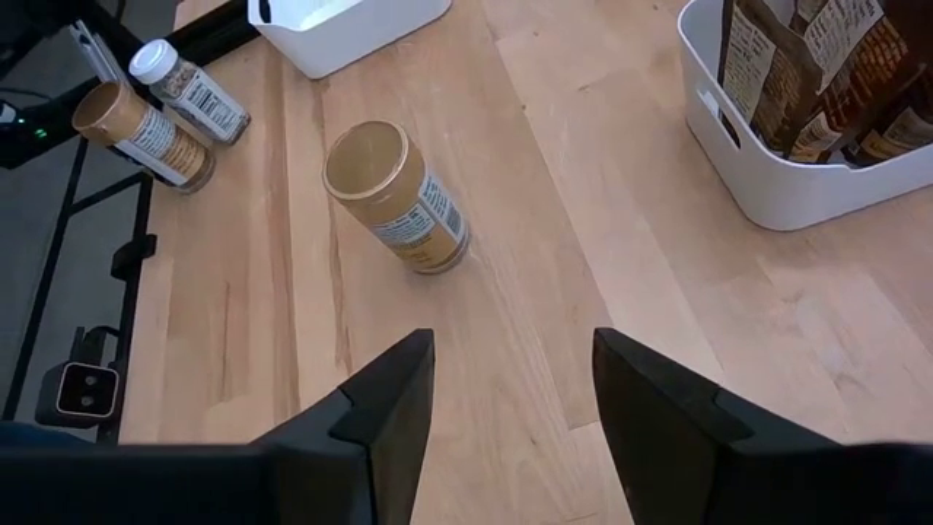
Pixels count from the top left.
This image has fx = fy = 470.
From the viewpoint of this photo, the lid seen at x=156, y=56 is 436 mm away.
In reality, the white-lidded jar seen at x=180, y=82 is 47 mm wide.
